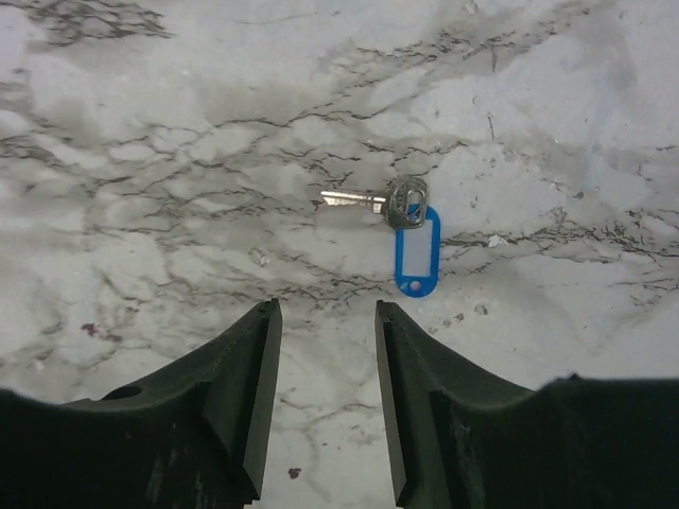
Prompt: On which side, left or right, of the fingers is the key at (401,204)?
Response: Right, judging by the image.

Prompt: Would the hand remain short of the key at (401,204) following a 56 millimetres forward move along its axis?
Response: Yes.

